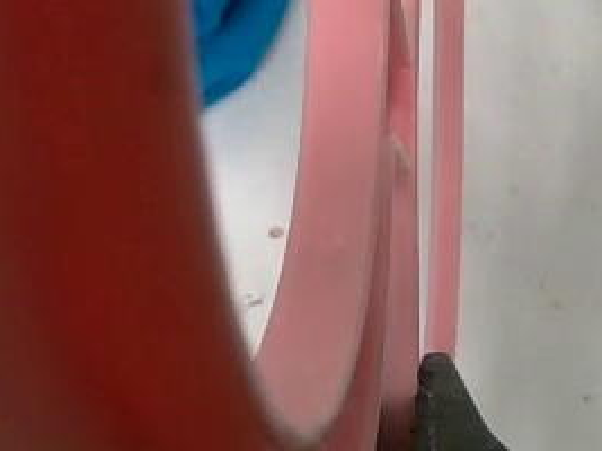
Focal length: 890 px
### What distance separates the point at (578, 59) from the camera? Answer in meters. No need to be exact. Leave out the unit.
0.32

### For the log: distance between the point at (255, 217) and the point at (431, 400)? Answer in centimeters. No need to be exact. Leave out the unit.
23

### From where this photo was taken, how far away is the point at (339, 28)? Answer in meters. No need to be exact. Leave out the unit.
0.12

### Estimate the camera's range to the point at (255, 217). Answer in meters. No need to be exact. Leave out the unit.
0.34

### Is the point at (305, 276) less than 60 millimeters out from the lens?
no

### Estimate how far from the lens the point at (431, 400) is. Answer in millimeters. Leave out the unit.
115

